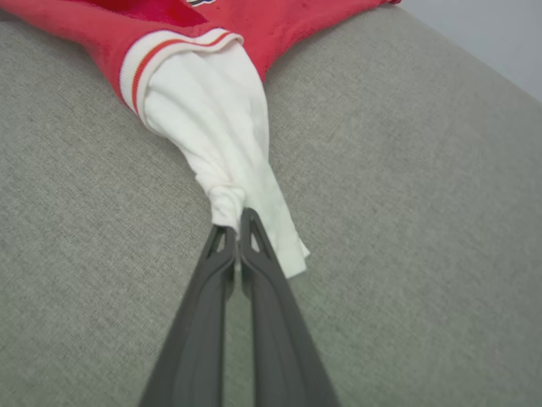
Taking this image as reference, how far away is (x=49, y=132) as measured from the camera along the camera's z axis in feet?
0.443

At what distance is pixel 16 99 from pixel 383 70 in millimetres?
257

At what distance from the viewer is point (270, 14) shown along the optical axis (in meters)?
0.194

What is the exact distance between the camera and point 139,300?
0.125 metres

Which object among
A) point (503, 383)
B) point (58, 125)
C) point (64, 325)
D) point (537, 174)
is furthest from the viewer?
point (537, 174)

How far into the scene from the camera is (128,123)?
0.148m

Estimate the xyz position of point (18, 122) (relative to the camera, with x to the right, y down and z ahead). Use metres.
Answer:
(-0.140, -0.045, 0.132)

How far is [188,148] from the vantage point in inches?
4.70

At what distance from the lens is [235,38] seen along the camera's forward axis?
5.67 inches

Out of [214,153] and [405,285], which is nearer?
[214,153]

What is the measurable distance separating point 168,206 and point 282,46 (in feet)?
0.449

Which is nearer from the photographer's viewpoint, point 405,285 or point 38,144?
point 38,144

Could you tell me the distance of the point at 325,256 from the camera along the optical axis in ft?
0.515

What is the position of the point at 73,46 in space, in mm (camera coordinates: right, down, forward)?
(-124, -100, 154)

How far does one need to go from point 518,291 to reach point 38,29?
35.4 cm

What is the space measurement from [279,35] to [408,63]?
127 millimetres

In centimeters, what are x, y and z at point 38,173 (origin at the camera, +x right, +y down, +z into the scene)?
(-12.2, -1.6, 12.8)

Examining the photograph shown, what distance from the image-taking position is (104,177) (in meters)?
0.136

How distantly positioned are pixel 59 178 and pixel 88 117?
39 millimetres

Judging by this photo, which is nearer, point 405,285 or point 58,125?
point 58,125

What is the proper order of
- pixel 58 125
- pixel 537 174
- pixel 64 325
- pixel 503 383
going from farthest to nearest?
1. pixel 537 174
2. pixel 503 383
3. pixel 58 125
4. pixel 64 325

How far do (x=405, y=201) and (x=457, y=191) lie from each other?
4.8cm

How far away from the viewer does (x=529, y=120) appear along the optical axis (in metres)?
0.282
